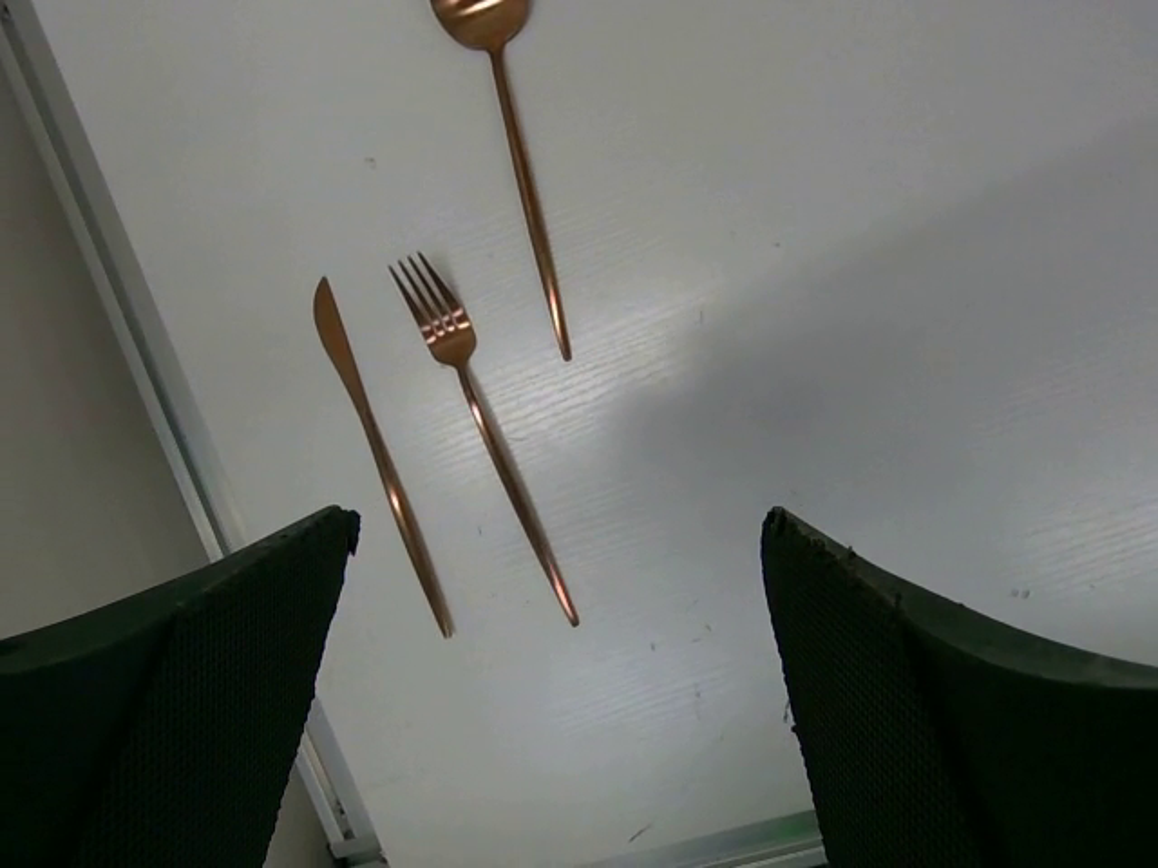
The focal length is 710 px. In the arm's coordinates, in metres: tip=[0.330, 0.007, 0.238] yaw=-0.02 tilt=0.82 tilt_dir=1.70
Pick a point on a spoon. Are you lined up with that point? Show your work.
Spoon: at (523, 181)
Going straight down, the gripper lands at: (641, 439)
Gap right in the image ≈ -0.061 m
Gap up in the image ≈ 0.133 m
Image right, in the arm's axes = (cos(yaw), sin(yaw)) = (cos(-0.02), sin(-0.02)) = (1.000, -0.020)
Image up, in the arm's axes = (-sin(yaw), cos(yaw)) = (0.020, 1.000)
Move = gap right × image right + gap up × image up = -0.061 × (1.000, -0.020) + 0.133 × (0.020, 1.000) = (-0.058, 0.134) m
Goal = tip + move = (0.330, 0.007) + (-0.058, 0.134) = (0.272, 0.141) m
Length of the move = √((-0.058)² + 0.134²) = 0.146 m
Lined up (within 0.02 m)? 0.146 ≥ 0.02, so no
